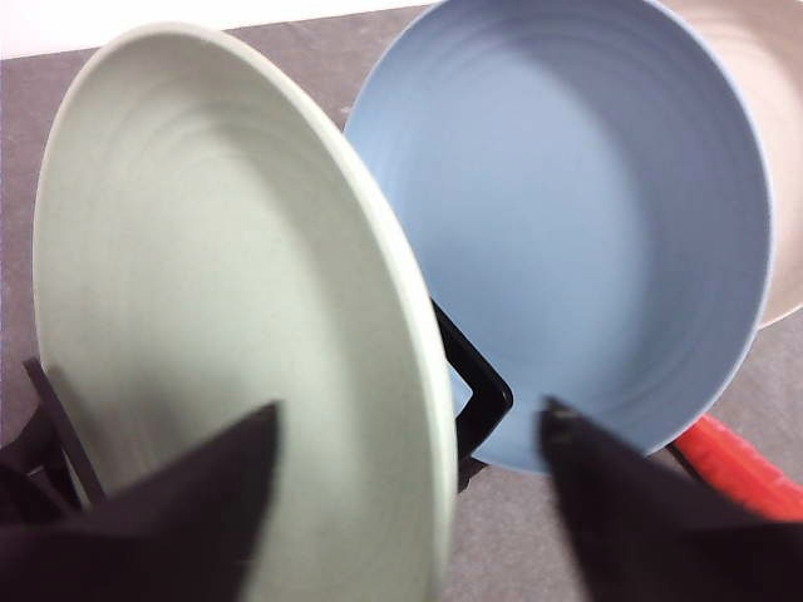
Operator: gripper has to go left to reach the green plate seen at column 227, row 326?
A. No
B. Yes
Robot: B
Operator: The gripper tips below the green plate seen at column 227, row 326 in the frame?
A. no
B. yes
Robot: B
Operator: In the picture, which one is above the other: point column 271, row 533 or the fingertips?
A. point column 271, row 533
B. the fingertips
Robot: B
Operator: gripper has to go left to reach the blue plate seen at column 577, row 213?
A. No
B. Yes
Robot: A
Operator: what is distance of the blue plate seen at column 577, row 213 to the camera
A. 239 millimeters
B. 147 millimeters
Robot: A
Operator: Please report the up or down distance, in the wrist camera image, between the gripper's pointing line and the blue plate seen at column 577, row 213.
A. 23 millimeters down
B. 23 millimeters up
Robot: B
